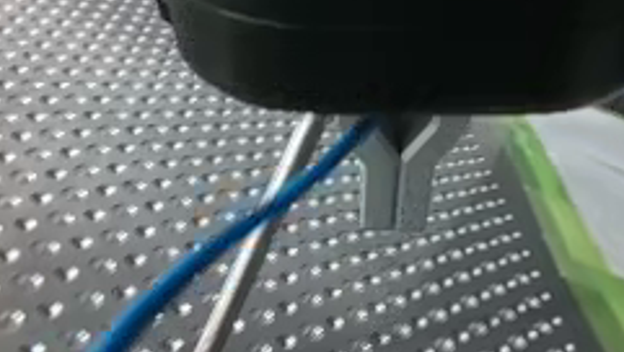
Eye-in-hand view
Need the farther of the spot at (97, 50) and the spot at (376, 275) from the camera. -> spot at (97, 50)
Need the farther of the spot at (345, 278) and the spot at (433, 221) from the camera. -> spot at (433, 221)
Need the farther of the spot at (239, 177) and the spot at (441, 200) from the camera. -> spot at (441, 200)
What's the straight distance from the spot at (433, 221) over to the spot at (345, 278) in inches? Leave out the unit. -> 4.0
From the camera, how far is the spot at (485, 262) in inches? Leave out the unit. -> 16.0
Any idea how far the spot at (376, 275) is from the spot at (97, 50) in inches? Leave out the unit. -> 8.2
